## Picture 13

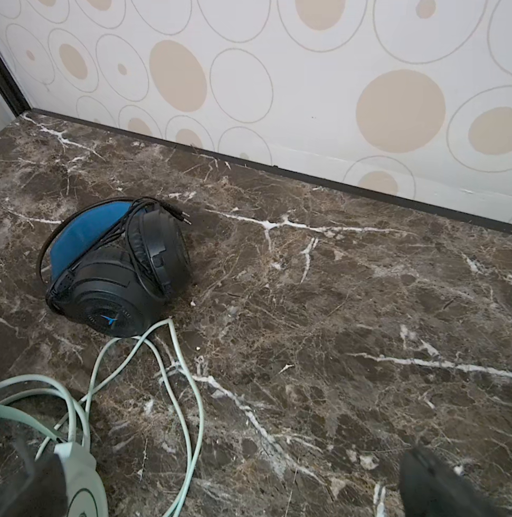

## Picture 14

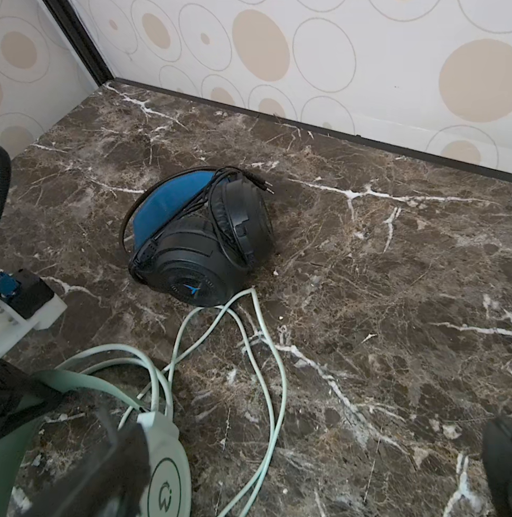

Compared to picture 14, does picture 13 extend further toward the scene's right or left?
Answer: right
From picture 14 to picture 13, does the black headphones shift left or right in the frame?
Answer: left
